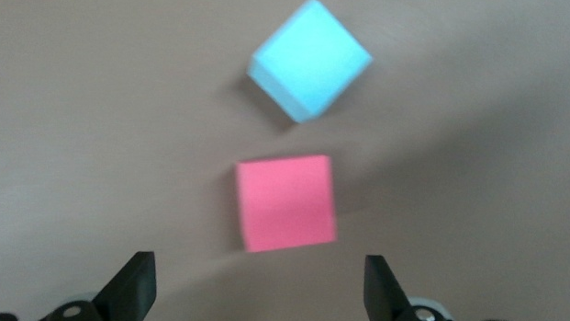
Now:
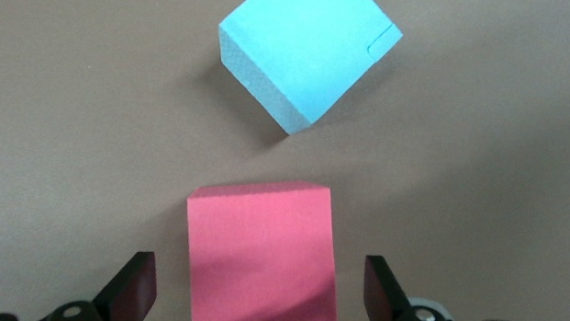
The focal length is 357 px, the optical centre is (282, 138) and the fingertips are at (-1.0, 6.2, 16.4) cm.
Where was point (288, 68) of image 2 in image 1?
[299, 81]
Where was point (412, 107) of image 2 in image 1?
[383, 101]
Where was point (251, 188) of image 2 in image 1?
[275, 159]
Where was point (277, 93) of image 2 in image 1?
[292, 97]
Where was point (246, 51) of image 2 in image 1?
[272, 72]
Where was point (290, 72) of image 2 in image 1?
[300, 83]
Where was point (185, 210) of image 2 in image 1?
[230, 176]
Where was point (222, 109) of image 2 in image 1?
[252, 107]
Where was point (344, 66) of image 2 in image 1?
[335, 79]
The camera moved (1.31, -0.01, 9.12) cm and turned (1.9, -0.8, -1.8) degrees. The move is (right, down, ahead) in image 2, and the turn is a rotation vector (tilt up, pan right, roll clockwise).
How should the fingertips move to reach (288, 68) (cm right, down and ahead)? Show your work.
In image 1: (299, 81)
Lens distortion: small
With the camera's turn undone = (299, 81) rotated by (-1.9, 0.8, 1.8) degrees = (305, 94)
Disparity in y = 94 - 68 = 26 px
Pixels from centre = 94 - 138 = -44 px
Depth = (focal length * move down - pixels from centre * move ahead) / disparity = (357 * (-0.01) - (-44) * 9.12) / 26 = (-3.57 - (-401.28)) / 26 = 397.71 / 26 = 15.3 cm
Right of the camera = (x - centre x) * depth / focal length = (288 - 282) * 15.3 / 357 = 0.3 cm
Down from the camera = (y - centre y) * depth / focal length = (68 - 138) * 15.3 / 357 = -3.0 cm
Offset = (right, down, depth) - fingertips = (0.3, -3.0, 15.3) - (-1.0, 6.2, 16.4) = (1.3, -9.2, -1.1) cm
Between the fingers? no
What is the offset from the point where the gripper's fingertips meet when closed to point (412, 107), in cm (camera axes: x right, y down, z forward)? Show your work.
In image 1: (383, 101)
Lens distortion: small
With the camera's turn undone = (383, 101) rotated by (-1.9, 0.8, 1.8) degrees = (389, 116)
Disparity in x = 389 - 412 = -23 px
Pixels from centre = 389 - 282 = 107 px
Depth = (focal length * move right - pixels from centre * move ahead) / disparity = (357 * 1.31 - 107 * 9.12) / (-23) = (467.67 - 975.84) / (-23) = -508.17 / (-23) = 22.1 cm
Right of the camera = (x - centre x) * depth / focal length = (412 - 282) * 22.1 / 357 = 8.0 cm
Down from the camera = (y - centre y) * depth / focal length = (107 - 138) * 22.1 / 357 = -1.9 cm
Offset = (right, down, depth) - fingertips = (8.0, -1.9, 22.1) - (-1.0, 6.2, 16.4) = (9.0, -8.1, 5.7) cm
Between the fingers? no
